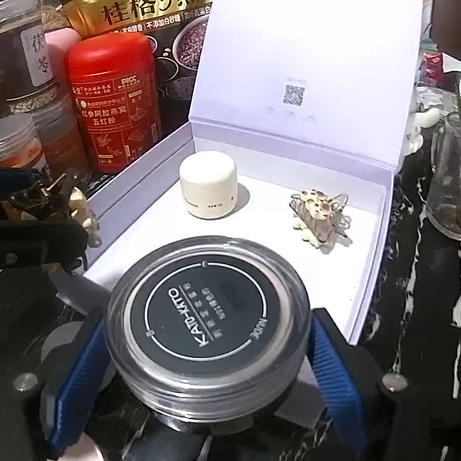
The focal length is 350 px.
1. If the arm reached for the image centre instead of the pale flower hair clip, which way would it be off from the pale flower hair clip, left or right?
Left.
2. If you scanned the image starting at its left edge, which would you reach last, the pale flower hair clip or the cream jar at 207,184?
The pale flower hair clip.
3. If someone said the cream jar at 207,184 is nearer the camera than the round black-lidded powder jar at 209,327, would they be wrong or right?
Wrong.
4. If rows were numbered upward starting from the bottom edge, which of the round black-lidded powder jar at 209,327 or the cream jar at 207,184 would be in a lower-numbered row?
The round black-lidded powder jar.
